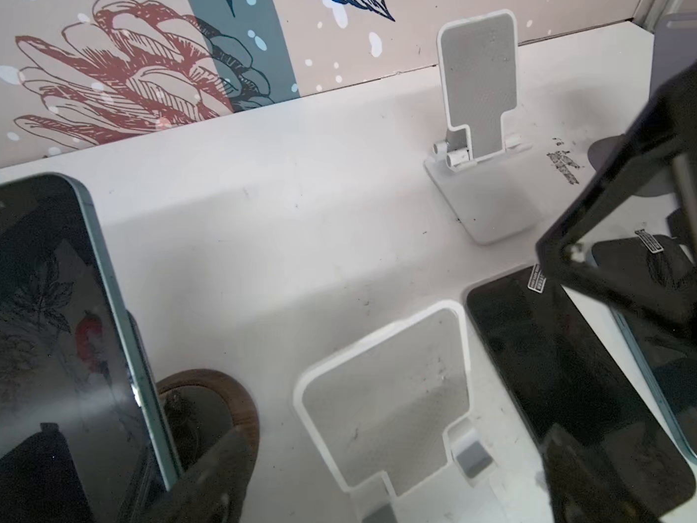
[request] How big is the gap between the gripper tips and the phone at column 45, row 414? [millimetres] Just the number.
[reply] 141
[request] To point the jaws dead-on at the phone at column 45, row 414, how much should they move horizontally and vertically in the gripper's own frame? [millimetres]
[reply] left: 135 and down: 24
